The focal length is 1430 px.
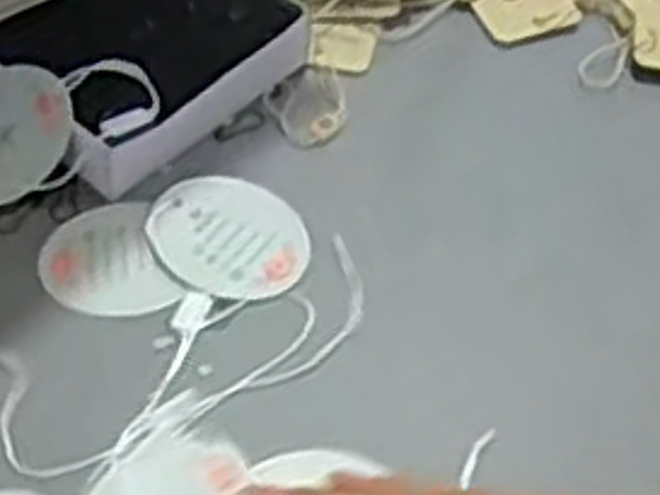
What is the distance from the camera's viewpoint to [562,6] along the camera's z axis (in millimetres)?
589

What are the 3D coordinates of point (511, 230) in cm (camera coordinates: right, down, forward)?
(6.7, -0.6, 52.3)

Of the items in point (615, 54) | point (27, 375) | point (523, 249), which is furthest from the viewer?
point (615, 54)

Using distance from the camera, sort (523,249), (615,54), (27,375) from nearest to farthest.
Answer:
(27,375) → (523,249) → (615,54)

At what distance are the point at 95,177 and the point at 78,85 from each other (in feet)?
0.110

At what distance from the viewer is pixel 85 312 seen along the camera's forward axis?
480 mm

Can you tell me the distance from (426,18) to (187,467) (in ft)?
0.764

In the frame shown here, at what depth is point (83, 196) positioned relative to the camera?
513mm

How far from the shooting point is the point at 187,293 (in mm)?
486

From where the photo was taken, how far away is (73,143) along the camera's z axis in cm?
50.4

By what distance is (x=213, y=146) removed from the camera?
21.04 inches

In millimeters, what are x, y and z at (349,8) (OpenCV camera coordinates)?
(8, -97, 577)

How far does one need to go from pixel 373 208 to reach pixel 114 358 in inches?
4.45

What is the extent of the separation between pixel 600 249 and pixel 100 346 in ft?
0.604

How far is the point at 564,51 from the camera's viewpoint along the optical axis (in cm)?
57.4

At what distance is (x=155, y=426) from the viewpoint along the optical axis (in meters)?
0.450

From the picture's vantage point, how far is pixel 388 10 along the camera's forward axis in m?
0.580

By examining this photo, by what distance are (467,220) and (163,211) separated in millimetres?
111

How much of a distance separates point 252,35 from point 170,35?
3.1 centimetres

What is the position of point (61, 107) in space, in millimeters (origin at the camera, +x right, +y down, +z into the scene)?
(-95, -50, 504)

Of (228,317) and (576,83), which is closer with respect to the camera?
(228,317)

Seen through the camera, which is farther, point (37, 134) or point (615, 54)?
point (615, 54)

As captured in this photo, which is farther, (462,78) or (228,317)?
(462,78)
